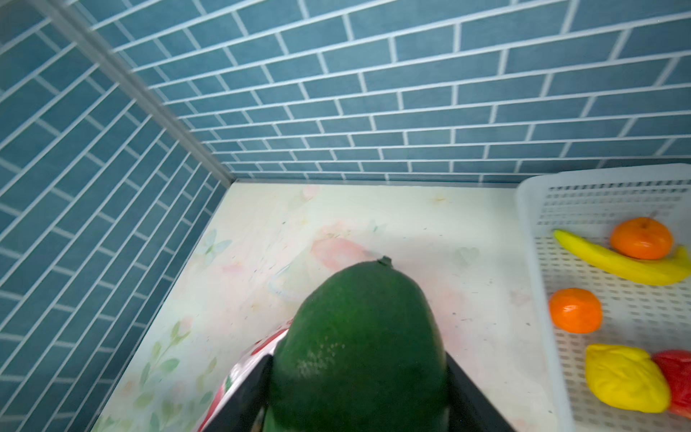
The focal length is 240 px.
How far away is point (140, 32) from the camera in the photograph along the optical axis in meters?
0.474

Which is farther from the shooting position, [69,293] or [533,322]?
[69,293]

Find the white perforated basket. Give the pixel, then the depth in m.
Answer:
(527, 231), 0.350 m

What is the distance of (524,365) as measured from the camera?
361 mm

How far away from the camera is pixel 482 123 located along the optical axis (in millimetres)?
436

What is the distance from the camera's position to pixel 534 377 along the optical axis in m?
0.352

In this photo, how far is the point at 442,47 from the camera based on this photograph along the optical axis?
356 mm

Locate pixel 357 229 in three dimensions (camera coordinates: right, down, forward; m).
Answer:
(0.016, 0.011, 0.568)

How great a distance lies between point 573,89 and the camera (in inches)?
13.91

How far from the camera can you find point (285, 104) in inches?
20.64

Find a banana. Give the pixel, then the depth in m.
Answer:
[616, 262], 0.358 m

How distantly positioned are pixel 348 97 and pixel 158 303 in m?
0.722

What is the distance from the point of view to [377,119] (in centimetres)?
49.0

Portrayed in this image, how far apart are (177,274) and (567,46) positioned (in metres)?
0.962

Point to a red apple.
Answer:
(677, 377)

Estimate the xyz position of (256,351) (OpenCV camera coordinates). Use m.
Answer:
(-0.095, 0.120, 0.245)

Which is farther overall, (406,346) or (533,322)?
(533,322)

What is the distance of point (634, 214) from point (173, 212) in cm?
100.6

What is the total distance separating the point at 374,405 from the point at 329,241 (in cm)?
51.3

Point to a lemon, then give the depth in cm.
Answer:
(626, 377), 28.0 cm

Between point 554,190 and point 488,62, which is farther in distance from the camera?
point 554,190

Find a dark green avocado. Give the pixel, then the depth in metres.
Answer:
(359, 328), 0.073 metres
